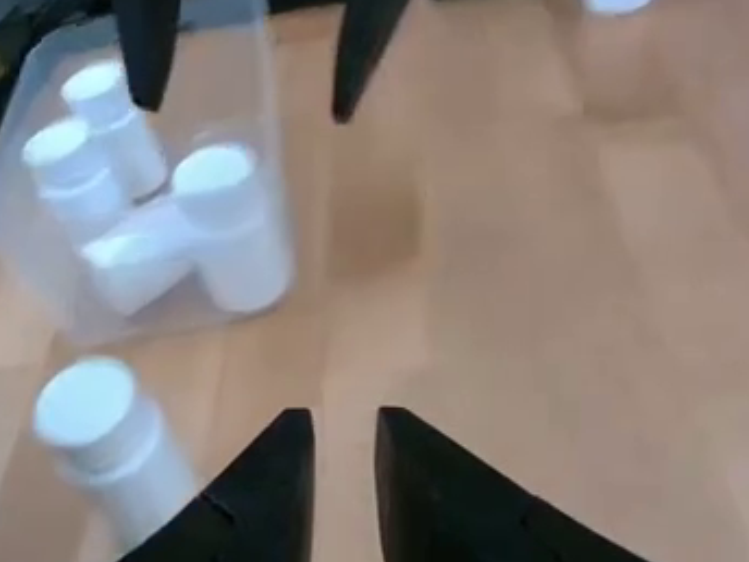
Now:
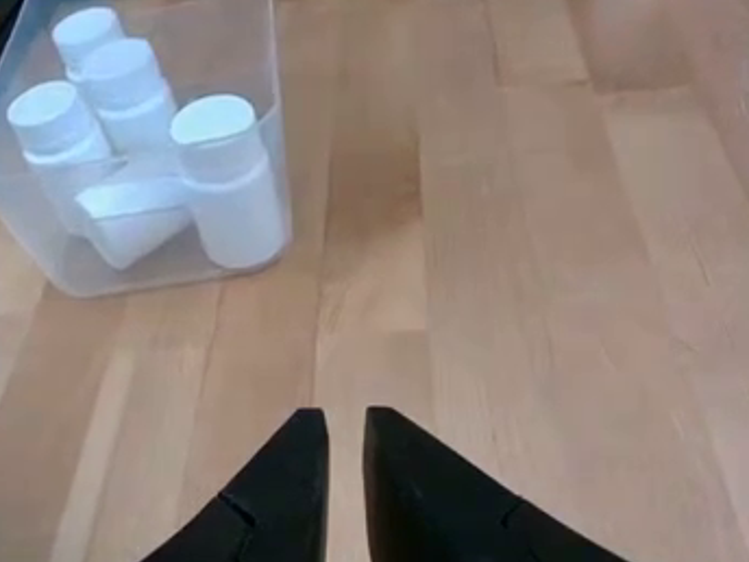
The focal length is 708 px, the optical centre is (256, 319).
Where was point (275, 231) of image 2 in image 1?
[278, 275]
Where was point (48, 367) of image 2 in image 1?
hidden
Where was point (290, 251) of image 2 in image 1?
[294, 294]
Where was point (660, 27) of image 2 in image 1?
[649, 59]
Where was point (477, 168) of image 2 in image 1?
[475, 205]
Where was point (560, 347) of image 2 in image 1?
[565, 381]
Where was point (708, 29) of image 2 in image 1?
[696, 60]
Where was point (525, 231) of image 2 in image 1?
[525, 266]
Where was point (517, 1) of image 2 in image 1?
[507, 38]
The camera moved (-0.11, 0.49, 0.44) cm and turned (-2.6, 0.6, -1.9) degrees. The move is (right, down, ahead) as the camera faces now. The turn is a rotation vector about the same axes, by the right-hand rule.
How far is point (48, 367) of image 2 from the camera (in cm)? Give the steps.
Match in image 1: hidden, so can't triangulate
Depth ~ 32.3 cm
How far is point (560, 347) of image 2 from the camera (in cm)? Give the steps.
Match in image 1: (565, 381)
Lens distortion: small
Corrected for the turn = (565, 381) rotated by (2.6, -0.6, 1.9) degrees = (554, 359)
Shift in y = 359 - 347 = 12 px
Pixels from centre = 359 - 319 = 40 px
Depth = (focal length * move down - pixels from centre * move ahead) / shift = (708 * 0.49 - 40 * 0.44) / 12 = (346.92 - 17.6) / 12 = 329.32 / 12 = 27.4 cm
